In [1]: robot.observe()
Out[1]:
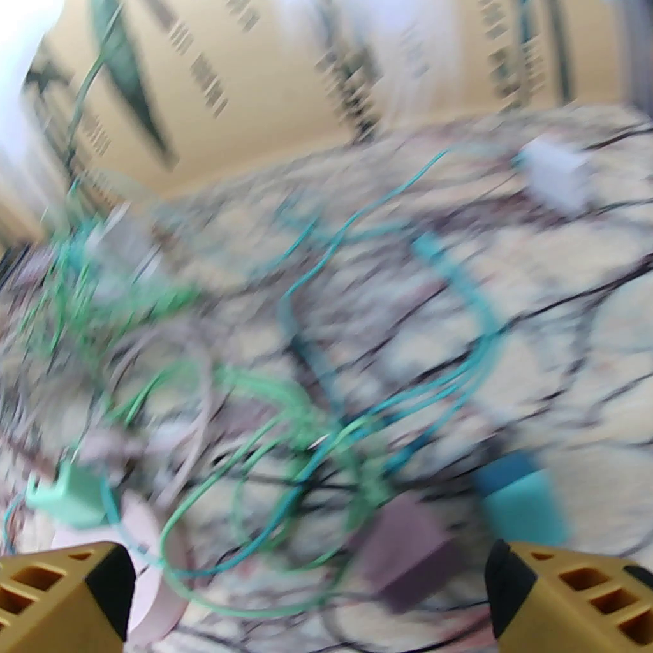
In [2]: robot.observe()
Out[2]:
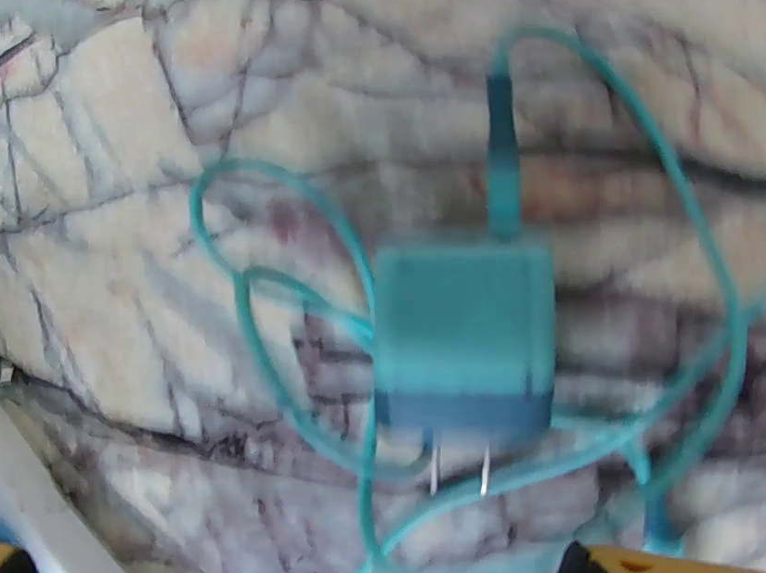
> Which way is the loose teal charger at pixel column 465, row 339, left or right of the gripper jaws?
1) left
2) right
2) right
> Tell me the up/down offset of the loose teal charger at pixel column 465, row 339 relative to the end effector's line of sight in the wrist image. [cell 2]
Up: 6 millimetres
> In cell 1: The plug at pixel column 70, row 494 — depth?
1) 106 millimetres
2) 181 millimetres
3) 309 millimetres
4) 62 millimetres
2) 181 millimetres
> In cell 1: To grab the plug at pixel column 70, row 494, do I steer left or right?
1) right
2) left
2) left
